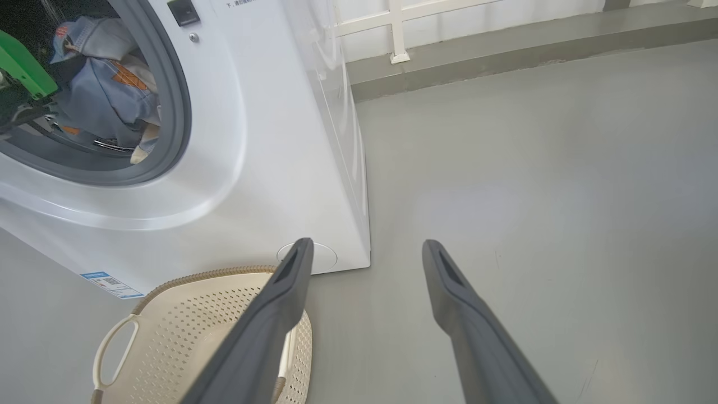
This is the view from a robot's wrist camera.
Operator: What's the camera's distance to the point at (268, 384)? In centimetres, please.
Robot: around 6.1 centimetres
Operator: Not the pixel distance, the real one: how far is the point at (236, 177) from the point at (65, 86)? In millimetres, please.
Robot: around 243 millimetres
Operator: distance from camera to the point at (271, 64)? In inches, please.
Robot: around 10.1 inches
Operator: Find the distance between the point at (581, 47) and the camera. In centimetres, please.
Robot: around 87.9 centimetres
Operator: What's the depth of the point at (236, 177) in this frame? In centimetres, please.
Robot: around 35.5 centimetres
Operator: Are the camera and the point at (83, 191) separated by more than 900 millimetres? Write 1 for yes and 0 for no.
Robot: 0
